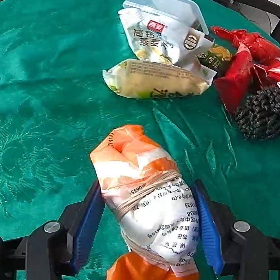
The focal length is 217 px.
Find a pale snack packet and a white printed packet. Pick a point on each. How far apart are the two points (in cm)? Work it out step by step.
Pale snack packet: pixel (156, 79), depth ≈ 17.4 cm
White printed packet: pixel (154, 37), depth ≈ 18.9 cm
Offset across the image ≈ 4.6 cm
Depth offset = 18.9 - 17.4 = 1.5 cm
Distance = √(offset across the image² + depth offset²) = √(4.6² + 1.5²) = 4.8 cm
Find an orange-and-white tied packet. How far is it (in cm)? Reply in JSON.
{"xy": [148, 215], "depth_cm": 9.6}
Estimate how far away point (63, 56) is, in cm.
20.2
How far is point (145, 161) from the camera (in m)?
0.109
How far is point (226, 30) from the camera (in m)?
0.300
